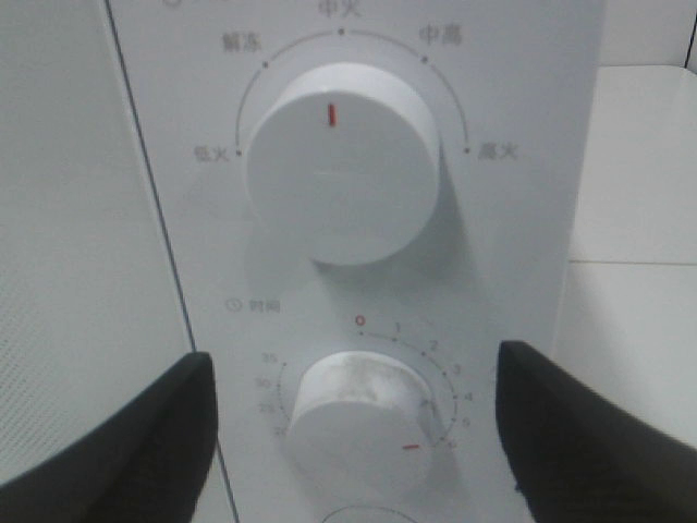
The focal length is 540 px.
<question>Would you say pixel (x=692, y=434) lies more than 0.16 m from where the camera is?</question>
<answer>Yes.</answer>
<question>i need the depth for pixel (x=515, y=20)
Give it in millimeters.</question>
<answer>Around 99 mm.</answer>
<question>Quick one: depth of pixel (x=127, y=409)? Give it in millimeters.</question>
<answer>Around 92 mm.</answer>
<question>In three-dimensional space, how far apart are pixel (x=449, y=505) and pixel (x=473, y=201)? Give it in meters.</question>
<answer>Around 0.102 m.</answer>
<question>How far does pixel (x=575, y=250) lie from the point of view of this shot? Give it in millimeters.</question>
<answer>Around 421 mm.</answer>
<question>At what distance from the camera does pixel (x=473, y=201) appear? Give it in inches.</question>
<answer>Around 4.6 in.</answer>
